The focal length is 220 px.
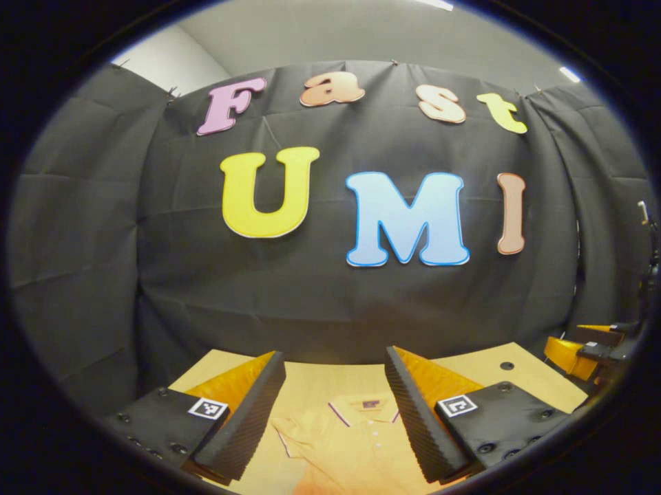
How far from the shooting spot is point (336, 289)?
0.650 m

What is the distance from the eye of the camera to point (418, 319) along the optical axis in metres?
0.623

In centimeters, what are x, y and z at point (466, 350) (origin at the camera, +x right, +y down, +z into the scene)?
(49.3, 42.1, 60.5)

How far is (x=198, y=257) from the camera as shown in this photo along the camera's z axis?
0.692 m

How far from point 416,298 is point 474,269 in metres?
0.227

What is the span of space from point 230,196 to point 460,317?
90.8 cm

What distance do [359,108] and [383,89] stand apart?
6.92 inches

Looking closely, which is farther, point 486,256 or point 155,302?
point 155,302

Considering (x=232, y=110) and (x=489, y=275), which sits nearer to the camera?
(x=489, y=275)

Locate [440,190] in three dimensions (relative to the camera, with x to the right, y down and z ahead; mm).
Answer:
(350, -209, 623)

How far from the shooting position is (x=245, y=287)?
0.675 m

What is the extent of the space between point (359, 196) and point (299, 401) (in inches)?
27.08

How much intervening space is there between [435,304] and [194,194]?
955mm

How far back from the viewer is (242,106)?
2.288 ft

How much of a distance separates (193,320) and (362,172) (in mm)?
865

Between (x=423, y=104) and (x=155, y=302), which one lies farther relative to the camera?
(x=155, y=302)

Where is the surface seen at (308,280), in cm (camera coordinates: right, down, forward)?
(-6.6, 11.5, 65.7)

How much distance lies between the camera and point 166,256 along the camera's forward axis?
27.82 inches

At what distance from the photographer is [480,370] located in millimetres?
468

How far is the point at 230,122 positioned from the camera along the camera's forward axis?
698mm

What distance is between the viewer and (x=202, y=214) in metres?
0.694
